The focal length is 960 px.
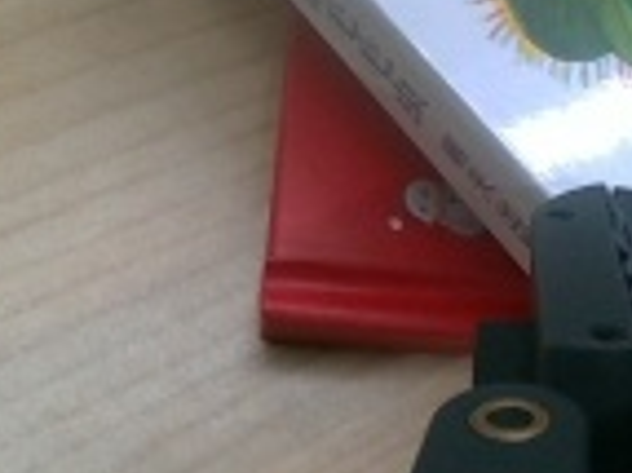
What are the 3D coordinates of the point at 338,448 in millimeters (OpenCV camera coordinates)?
(4, 30, 136)

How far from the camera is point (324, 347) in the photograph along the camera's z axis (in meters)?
0.142

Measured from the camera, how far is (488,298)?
5.35 inches

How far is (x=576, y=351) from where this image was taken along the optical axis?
0.076m

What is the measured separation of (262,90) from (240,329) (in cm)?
4.0

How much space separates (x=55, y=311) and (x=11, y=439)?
0.018 metres

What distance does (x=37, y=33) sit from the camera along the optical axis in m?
0.159

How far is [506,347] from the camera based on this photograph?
0.090m

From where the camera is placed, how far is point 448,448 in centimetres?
6.9

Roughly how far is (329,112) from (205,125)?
21 mm

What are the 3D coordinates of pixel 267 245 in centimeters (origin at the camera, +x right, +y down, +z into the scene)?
(-0.6, 0.1, 13.8)

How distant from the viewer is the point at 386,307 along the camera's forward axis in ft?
0.443

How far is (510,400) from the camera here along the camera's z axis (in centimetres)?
7.3

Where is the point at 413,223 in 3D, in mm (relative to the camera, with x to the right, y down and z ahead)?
(14, -2, 139)

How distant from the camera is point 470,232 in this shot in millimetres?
140

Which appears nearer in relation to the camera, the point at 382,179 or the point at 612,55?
the point at 612,55

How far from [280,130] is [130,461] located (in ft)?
0.165

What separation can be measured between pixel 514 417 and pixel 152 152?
0.305 feet

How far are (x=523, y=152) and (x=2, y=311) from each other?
2.98 inches

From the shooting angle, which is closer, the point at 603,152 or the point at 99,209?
the point at 603,152

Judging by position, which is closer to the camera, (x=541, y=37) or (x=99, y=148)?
(x=541, y=37)
